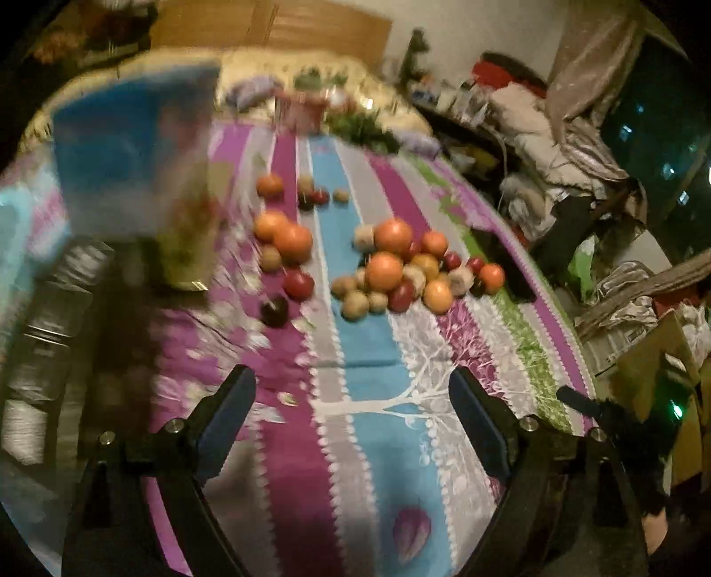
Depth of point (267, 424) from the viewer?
approx. 18.0 cm

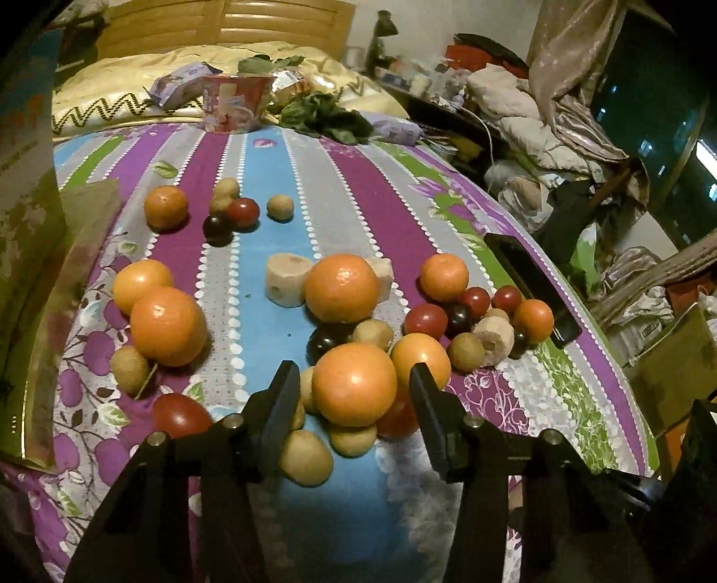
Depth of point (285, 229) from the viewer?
approx. 22.9 cm

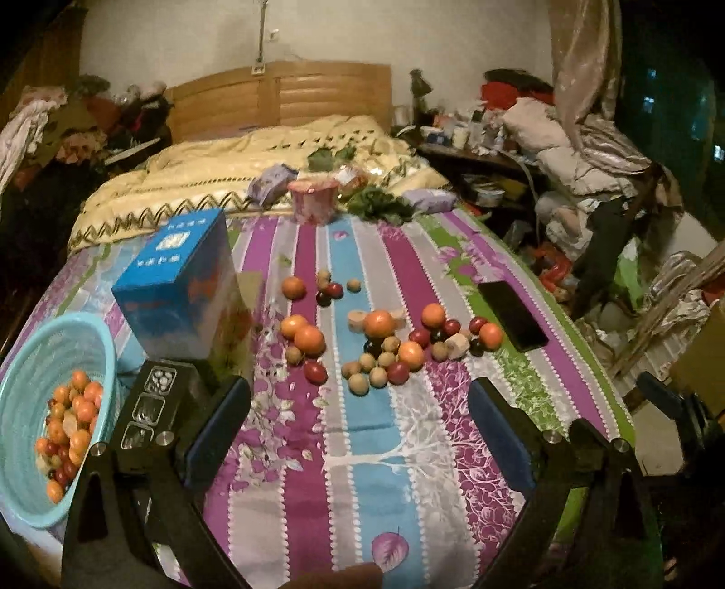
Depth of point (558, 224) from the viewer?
approx. 112.8 cm

